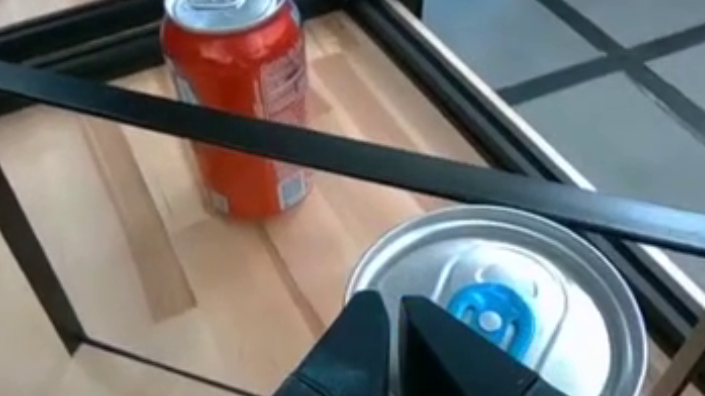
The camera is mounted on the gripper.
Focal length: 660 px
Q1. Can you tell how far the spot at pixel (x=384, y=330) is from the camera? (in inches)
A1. 3.5 in

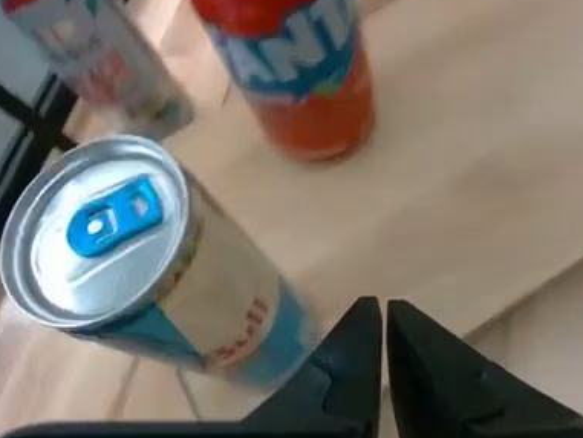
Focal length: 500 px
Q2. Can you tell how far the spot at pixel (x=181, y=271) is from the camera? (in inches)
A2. 4.7 in

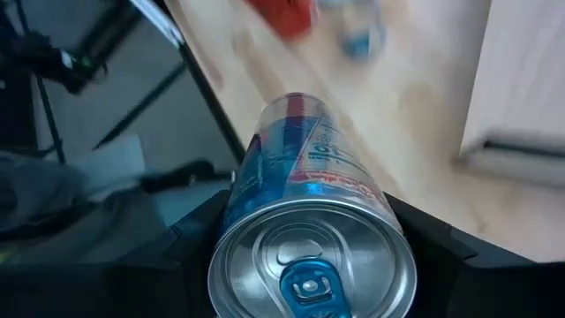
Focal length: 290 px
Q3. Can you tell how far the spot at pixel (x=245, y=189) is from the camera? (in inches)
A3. 3.2 in

